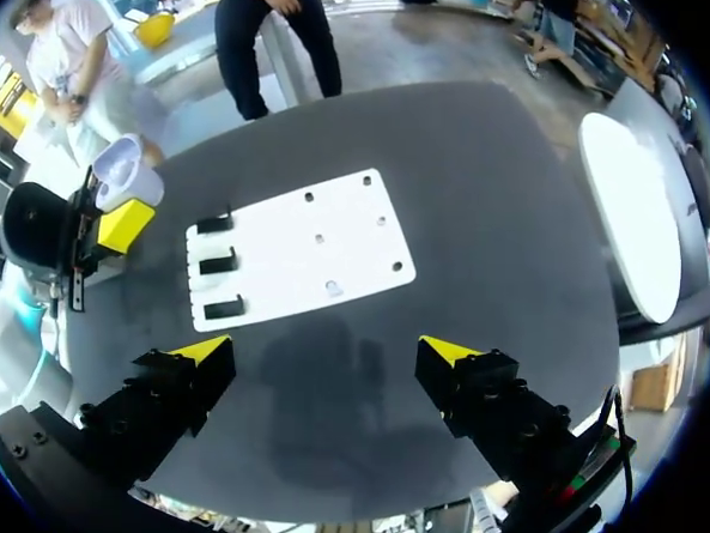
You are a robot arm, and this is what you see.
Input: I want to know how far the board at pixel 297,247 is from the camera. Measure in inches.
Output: 12.1 inches
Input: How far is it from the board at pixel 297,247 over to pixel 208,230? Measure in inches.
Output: 5.1 inches
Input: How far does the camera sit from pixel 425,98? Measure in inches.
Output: 14.2 inches
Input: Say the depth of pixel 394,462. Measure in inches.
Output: 9.6 inches
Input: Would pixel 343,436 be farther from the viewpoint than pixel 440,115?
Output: nope
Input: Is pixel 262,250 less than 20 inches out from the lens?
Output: yep
